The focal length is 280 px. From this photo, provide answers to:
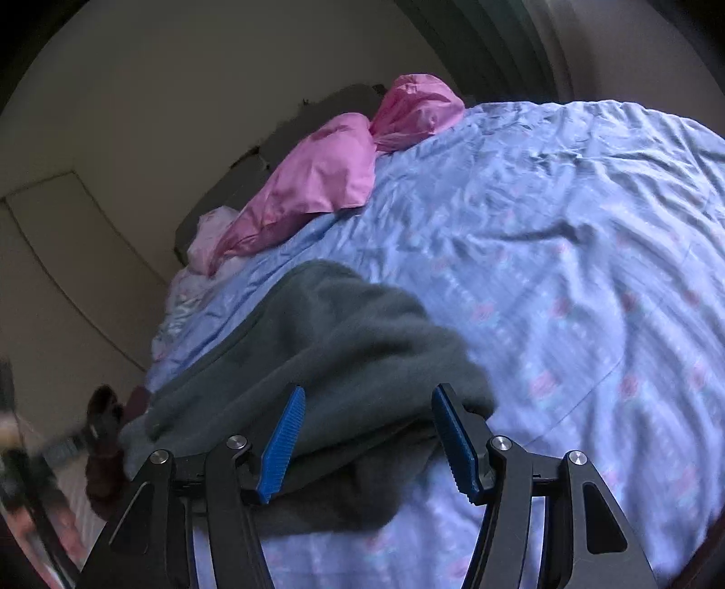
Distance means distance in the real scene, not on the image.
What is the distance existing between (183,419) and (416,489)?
212mm

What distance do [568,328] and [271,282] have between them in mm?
478

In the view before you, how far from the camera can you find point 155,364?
0.87 metres

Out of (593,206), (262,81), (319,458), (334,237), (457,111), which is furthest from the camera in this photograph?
(262,81)

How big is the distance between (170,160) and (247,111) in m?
0.69

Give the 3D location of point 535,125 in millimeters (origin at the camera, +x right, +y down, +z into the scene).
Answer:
(323, -357, 373)

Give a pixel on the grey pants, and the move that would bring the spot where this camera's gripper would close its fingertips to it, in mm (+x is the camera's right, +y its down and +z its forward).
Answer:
(335, 344), offset (-19, -18, 31)

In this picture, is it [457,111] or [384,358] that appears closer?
[384,358]

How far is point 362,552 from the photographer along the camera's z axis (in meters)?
0.14

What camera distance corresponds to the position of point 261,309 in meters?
0.24

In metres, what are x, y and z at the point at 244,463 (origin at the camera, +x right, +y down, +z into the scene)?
(-0.036, 0.044, 0.067)

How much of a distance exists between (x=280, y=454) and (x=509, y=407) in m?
0.15

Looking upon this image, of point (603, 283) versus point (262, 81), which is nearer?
point (603, 283)

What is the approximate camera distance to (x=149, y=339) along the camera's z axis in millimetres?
1540

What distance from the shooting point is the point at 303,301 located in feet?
0.70

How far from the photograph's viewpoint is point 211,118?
1.42 m

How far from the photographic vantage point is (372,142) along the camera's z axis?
630 millimetres

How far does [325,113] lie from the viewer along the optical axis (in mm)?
1482
